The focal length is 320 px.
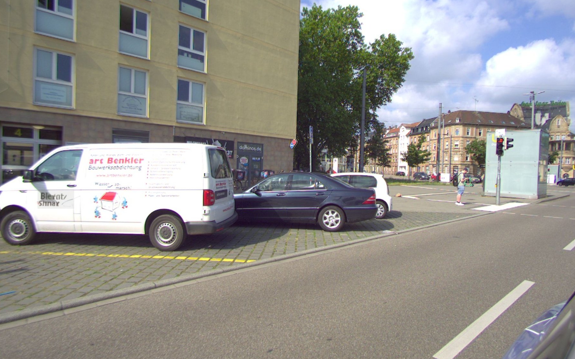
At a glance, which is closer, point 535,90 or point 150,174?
point 150,174

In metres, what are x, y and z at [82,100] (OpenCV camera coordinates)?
(-8.69, -3.22, 13.25)

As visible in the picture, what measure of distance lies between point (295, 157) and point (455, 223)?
4692 cm

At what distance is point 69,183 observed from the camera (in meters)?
5.48

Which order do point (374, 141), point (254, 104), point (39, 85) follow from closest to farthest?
1. point (39, 85)
2. point (254, 104)
3. point (374, 141)

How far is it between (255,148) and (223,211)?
12.8 m

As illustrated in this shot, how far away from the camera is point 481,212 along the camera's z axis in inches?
483

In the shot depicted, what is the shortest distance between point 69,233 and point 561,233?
1113 centimetres

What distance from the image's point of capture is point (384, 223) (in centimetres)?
923

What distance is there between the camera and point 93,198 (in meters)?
5.45

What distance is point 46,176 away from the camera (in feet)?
18.2

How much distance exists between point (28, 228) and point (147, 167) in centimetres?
239

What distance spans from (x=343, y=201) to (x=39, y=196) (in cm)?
613

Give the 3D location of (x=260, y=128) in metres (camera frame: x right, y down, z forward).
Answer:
(-1.69, -3.06, 19.53)

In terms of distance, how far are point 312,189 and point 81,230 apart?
4850 millimetres

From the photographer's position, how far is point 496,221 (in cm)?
1034

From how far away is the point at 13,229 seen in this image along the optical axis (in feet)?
18.4

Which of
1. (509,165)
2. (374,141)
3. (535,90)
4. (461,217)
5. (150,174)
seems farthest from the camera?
(535,90)

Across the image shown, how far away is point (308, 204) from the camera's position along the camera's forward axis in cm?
778

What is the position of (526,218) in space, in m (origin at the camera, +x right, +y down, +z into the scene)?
(8.11, 1.26, 11.08)

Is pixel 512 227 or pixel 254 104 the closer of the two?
pixel 512 227

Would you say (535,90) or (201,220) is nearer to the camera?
(201,220)

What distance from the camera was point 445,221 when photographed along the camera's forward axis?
989cm
